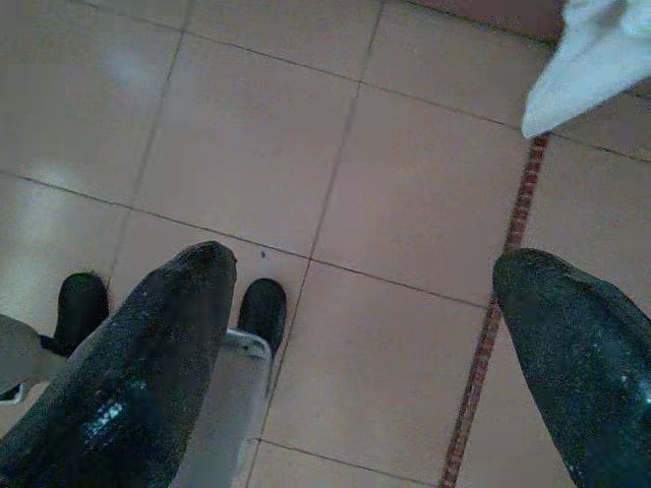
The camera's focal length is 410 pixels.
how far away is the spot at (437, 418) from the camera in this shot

Looks like 0.645 metres.

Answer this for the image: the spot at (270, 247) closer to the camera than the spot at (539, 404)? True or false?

False

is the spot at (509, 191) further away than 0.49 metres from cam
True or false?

True

